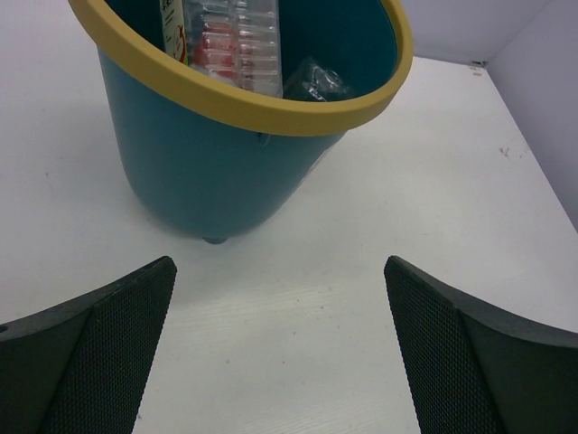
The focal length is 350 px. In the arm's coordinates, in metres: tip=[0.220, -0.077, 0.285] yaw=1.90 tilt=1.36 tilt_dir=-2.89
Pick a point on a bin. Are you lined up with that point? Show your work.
Bin: at (236, 105)
Spot straight below the gripper: (198, 362)
Offset right in the image ≈ -0.024 m (as if seen from straight overhead; perspective puts the point's pixel right of the landing spot)
Offset up in the image ≈ 0.097 m
Image right, in the arm's axes = (cos(yaw), sin(yaw)) = (cos(1.90), sin(1.90)) = (-0.323, 0.946)
Image up, in the arm's axes = (-sin(yaw), cos(yaw)) = (-0.946, -0.323)
Move = offset right × image right + offset up × image up = -0.024 × (-0.323, 0.946) + 0.097 × (-0.946, -0.323) = (-0.084, -0.054) m
Goal = tip + move = (0.220, -0.077) + (-0.084, -0.054) = (0.136, -0.131) m
Distance to move = √((-0.084)² + (-0.054)²) = 0.100 m
Lined up (within 0.02 m)? 0.100 ≥ 0.02, so no
